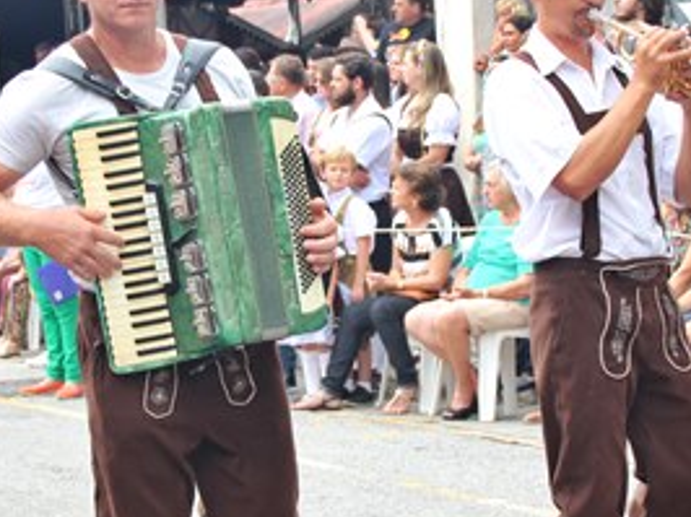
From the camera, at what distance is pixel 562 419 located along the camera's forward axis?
548 cm

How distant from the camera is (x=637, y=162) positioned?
18.0 ft

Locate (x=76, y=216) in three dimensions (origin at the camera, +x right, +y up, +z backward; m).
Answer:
(-0.61, 0.09, -4.85)

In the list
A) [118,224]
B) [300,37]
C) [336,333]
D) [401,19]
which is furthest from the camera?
[300,37]

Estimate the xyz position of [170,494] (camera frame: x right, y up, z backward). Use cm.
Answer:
(-42, -57, -511)

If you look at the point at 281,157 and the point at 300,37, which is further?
the point at 300,37

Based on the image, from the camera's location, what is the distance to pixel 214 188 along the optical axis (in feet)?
16.3

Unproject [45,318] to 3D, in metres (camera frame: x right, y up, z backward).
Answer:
(-1.91, -0.38, -13.52)

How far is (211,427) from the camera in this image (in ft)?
16.7

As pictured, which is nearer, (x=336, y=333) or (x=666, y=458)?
(x=666, y=458)

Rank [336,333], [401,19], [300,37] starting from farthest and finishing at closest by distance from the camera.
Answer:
1. [300,37]
2. [401,19]
3. [336,333]

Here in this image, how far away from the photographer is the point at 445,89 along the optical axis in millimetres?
13822

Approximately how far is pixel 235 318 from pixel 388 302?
23.3ft

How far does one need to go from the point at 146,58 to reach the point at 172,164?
0.38 m

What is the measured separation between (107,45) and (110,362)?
79 centimetres

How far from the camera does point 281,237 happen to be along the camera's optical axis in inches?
198

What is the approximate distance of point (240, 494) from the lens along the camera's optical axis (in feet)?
17.0

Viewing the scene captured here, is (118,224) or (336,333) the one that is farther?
(336,333)

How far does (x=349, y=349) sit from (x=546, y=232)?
6.96m

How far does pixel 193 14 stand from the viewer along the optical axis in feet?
84.3

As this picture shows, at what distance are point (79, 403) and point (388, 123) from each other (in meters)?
2.60

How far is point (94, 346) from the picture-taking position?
5133mm

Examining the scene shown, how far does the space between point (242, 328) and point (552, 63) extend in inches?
44.3
